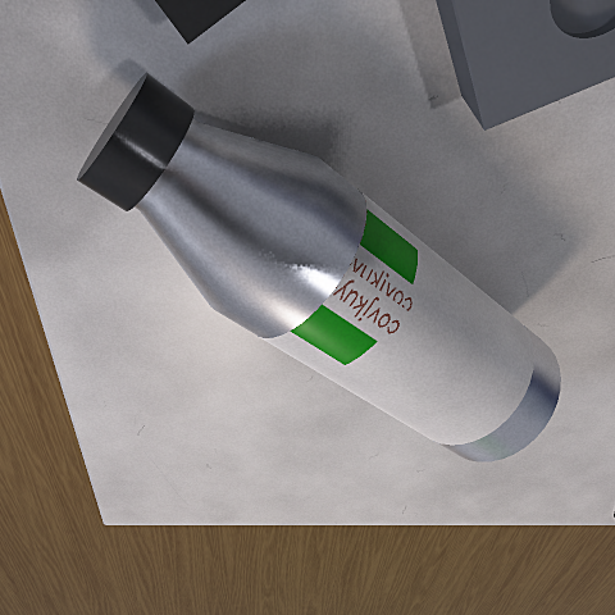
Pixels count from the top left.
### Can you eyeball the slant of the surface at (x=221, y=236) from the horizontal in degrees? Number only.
22

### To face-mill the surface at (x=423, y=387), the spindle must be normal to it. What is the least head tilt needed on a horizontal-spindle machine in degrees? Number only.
86

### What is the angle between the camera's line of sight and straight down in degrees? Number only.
41

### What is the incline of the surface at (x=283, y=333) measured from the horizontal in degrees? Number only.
22

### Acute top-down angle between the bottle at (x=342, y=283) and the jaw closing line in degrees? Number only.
41

